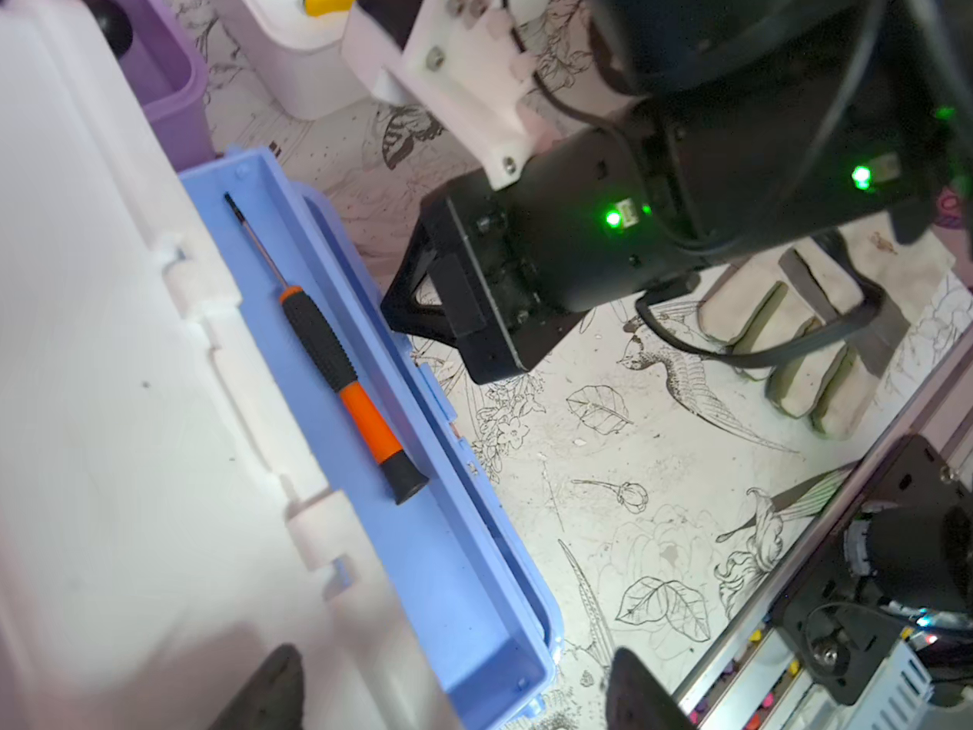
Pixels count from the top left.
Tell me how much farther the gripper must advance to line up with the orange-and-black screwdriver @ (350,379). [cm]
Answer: 16.1
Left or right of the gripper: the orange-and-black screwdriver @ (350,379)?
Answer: left
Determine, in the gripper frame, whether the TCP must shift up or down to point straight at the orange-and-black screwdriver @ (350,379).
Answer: down
